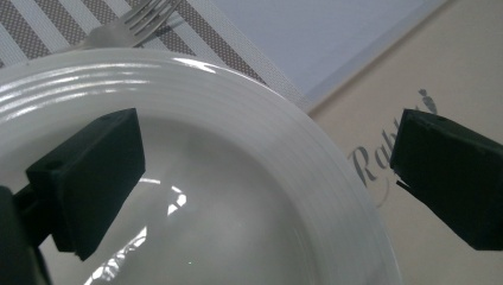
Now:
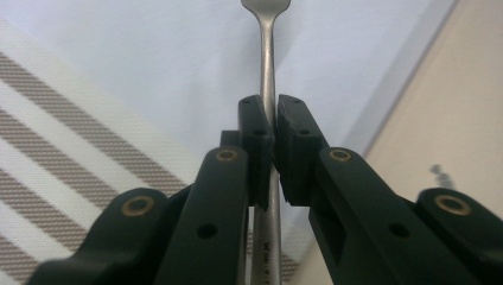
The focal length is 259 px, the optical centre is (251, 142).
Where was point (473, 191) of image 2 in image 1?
[455, 119]
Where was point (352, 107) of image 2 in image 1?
[367, 39]
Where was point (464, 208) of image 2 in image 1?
on the gripper
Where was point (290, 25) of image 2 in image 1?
out of view
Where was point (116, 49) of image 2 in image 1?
out of view
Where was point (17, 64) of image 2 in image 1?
out of view
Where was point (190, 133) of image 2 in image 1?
[243, 20]
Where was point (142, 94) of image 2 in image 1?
out of view
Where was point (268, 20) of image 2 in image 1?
out of view
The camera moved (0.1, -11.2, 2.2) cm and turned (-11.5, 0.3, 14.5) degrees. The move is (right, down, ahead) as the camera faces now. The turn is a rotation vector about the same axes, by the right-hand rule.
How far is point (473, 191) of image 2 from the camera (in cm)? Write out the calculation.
In image 1: (455, 119)
Lens distortion: small
Without the rotation = (455, 119) rotated by (11.5, -0.3, -14.5) degrees = (445, 11)
Disparity in y = 11 - 191 = -180 px
Pixels from centre = 11 - 142 = -131 px
Depth = (focal length * move down - pixels from centre * move ahead) / disparity = (259 * (-11.2) - (-131) * 2.2) / (-180) = (-2900.8 - (-288.2)) / (-180) = -2612.6 / (-180) = 14.5 cm
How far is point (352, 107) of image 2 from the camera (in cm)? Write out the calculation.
In image 1: (367, 39)
Lens distortion: small
Without the rotation = (367, 39) rotated by (11.5, -0.3, -14.5) degrees = (339, -57)
Disparity in y = -57 - 107 = -164 px
Pixels from centre = -57 - 142 = -199 px
Depth = (focal length * move down - pixels from centre * move ahead) / disparity = (259 * (-11.2) - (-199) * 2.2) / (-164) = (-2900.8 - (-437.8)) / (-164) = -2463 / (-164) = 15.0 cm
